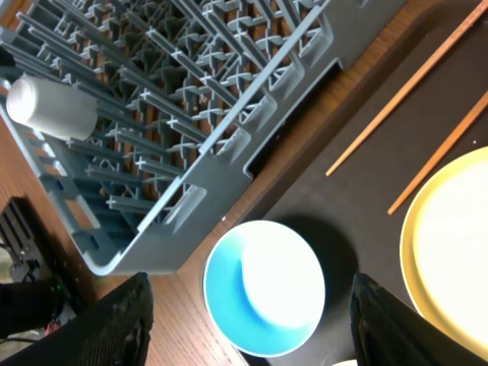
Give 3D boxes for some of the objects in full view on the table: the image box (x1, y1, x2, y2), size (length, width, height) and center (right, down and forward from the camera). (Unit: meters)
blue bowl: [203, 221, 324, 358], [0.118, 0.112, 0.043], [0.022, 0.101, 0.324] m

